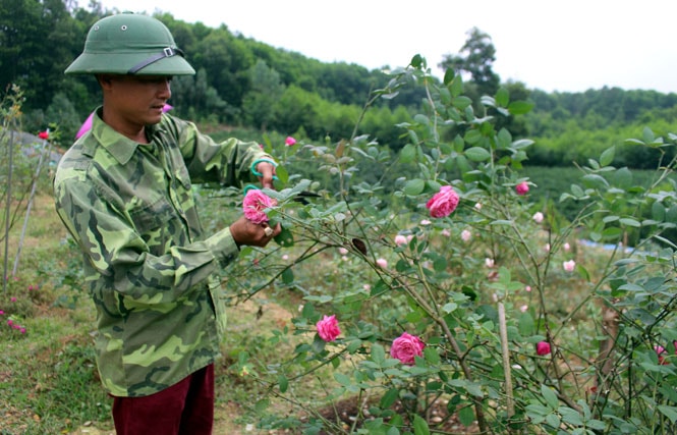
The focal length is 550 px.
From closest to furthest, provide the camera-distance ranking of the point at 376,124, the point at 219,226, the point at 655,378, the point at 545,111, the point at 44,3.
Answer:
the point at 655,378 < the point at 44,3 < the point at 219,226 < the point at 376,124 < the point at 545,111

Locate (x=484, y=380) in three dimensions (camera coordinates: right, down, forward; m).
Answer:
(0.42, 0.47, 1.60)

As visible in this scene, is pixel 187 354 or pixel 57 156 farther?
pixel 57 156

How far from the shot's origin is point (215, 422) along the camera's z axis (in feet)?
8.50

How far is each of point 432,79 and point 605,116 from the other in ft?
73.3

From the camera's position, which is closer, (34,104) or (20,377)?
(20,377)

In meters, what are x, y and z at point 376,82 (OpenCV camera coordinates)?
(0.13, -0.47, 1.93)

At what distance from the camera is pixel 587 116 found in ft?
73.4

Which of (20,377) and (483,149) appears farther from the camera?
(20,377)

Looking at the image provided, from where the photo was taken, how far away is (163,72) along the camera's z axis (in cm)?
142

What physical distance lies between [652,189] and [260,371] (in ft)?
6.84

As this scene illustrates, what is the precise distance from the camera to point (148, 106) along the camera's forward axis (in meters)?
1.49

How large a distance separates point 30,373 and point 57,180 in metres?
1.73

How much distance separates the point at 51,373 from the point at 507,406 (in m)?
2.22

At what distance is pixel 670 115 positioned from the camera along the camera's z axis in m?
14.6

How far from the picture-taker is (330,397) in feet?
5.63

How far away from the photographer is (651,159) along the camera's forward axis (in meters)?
2.88

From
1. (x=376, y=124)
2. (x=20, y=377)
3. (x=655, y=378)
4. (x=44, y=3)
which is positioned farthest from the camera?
(x=376, y=124)

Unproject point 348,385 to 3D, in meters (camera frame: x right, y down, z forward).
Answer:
(0.03, 0.44, 1.43)

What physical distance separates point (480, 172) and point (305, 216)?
747 mm

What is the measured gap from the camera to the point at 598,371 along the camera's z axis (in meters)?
1.65

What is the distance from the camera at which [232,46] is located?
10.0 metres

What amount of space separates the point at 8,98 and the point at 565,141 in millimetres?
19809
